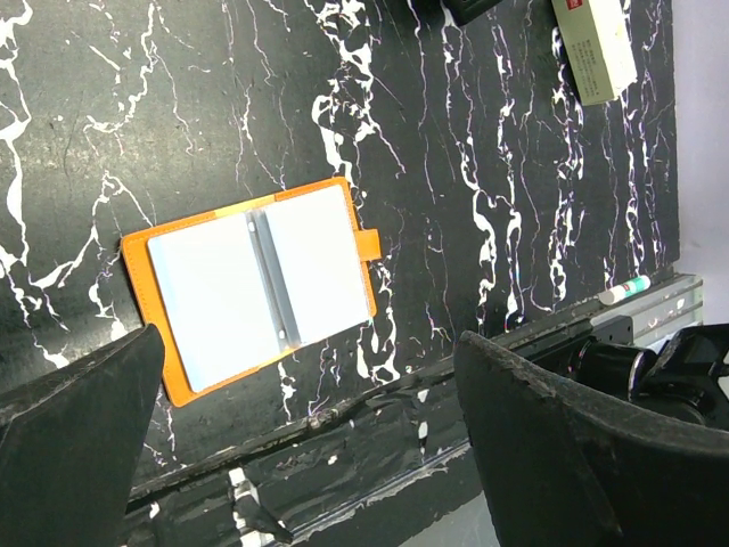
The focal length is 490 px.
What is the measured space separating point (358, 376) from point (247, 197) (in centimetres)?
15.5

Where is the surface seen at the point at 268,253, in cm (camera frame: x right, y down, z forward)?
(-6.1, -1.2, 30.3)

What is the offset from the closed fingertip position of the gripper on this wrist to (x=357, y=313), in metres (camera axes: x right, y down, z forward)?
(0.012, 0.009, 0.191)

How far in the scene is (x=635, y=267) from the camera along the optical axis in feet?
2.020

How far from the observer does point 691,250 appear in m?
0.714

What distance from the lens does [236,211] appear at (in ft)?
0.973

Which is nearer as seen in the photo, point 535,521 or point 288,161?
point 535,521

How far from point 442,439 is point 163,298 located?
27.5 centimetres

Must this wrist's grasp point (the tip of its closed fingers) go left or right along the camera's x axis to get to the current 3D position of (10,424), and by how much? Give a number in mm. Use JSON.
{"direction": "left", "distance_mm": 37}

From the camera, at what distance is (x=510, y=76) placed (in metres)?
0.455

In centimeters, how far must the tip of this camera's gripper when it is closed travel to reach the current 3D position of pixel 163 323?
15.7

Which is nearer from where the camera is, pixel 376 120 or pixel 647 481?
pixel 647 481

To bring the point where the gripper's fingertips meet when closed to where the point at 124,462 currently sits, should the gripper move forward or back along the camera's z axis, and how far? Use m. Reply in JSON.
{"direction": "back", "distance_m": 0.035}

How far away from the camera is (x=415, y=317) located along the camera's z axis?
39.8 cm

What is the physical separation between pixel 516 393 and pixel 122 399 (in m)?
0.090

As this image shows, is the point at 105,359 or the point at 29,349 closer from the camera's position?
the point at 105,359

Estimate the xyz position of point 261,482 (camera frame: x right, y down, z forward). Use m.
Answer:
(-0.070, 0.141, 0.324)

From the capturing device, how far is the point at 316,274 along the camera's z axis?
1.049ft

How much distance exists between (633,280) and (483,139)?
1.004 ft

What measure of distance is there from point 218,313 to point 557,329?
368 millimetres

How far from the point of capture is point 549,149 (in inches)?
19.58

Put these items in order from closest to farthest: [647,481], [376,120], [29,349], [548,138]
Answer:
[647,481]
[29,349]
[376,120]
[548,138]

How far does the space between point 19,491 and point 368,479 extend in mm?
338

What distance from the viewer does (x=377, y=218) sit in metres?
0.369

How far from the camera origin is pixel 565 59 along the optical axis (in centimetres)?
50.4

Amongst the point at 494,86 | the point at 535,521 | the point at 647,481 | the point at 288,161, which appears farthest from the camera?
the point at 494,86

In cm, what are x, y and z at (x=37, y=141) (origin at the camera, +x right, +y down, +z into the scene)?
(-16.5, -6.6, 23.1)
